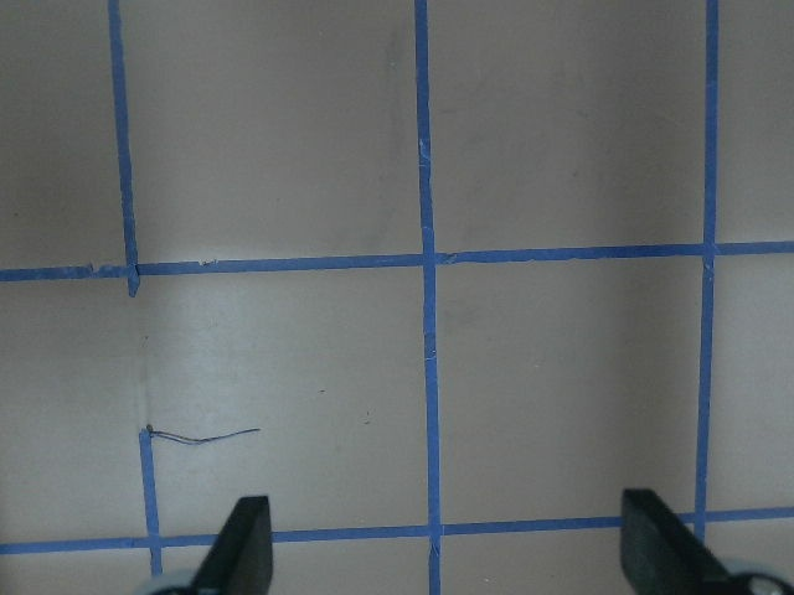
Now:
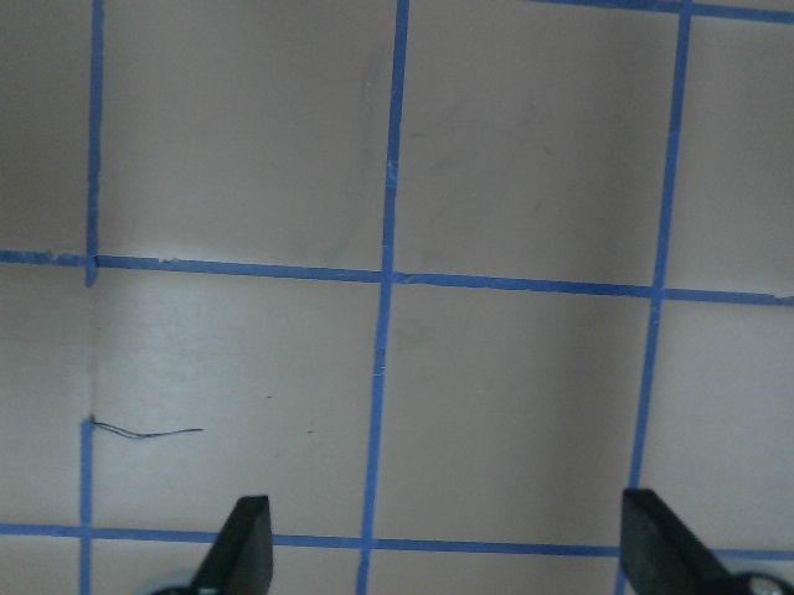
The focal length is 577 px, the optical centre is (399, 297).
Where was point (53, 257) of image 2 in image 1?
[95, 270]
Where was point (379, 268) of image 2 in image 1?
[420, 250]
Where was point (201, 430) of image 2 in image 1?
[258, 430]
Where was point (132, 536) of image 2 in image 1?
[199, 541]
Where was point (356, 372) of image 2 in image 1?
[407, 358]
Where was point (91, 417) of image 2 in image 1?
[148, 426]
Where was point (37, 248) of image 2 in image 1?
[79, 263]
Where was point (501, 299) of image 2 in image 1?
[548, 270]
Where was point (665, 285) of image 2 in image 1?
[717, 241]
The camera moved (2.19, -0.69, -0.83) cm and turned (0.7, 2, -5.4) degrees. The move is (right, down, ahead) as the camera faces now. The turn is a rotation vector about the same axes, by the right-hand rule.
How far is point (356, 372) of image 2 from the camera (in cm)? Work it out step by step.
Match in image 1: (407, 358)
Lens distortion: small
With the camera's turn undone = (407, 358) rotated by (-0.7, -2, 5.4) degrees = (381, 365)
Parallax in x = 381 - 356 = 25 px
Pixels from centre = 381 - 399 = -18 px
Depth = (focal length * move right - pixels from centre * move ahead) / parallax = (577 * 2.19 - (-18) * (-0.83)) / 25 = (1263.63 - 14.94) / 25 = 1248.69 / 25 = 49.9 cm
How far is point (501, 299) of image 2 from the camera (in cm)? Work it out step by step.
Match in image 1: (548, 270)
Lens distortion: small
With the camera's turn undone = (548, 270) rotated by (-0.7, -2, 5.4) degrees = (528, 290)
Parallax in x = 528 - 501 = 27 px
Pixels from centre = 528 - 399 = 129 px
Depth = (focal length * move right - pixels from centre * move ahead) / parallax = (577 * 2.19 - 129 * (-0.83)) / 27 = (1263.63 - (-107.07)) / 27 = 1370.7 / 27 = 50.8 cm
